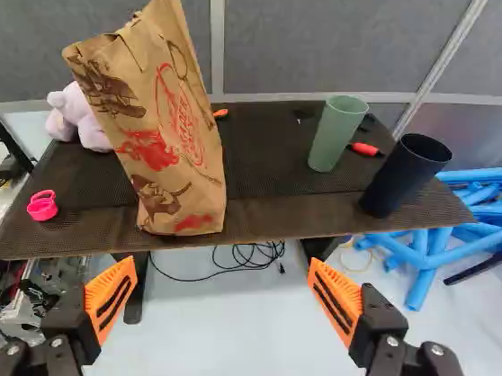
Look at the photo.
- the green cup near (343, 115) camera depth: 46 centimeters.
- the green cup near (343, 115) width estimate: 8 centimeters.
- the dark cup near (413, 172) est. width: 8 centimeters.
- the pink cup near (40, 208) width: 6 centimeters.
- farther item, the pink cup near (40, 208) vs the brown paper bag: The pink cup.
